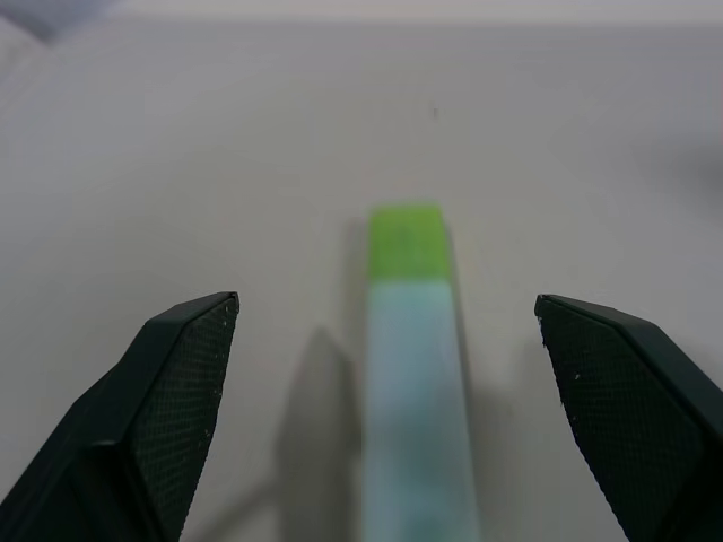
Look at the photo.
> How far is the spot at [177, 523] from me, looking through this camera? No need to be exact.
7 cm.
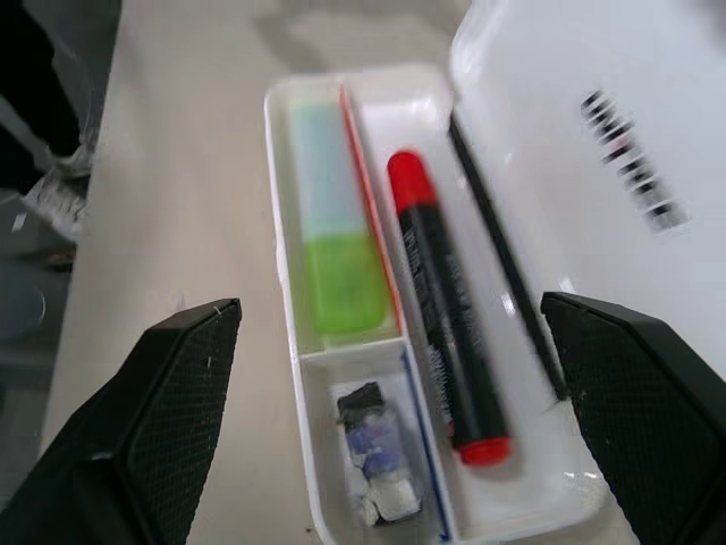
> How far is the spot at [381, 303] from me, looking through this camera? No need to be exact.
16 cm.
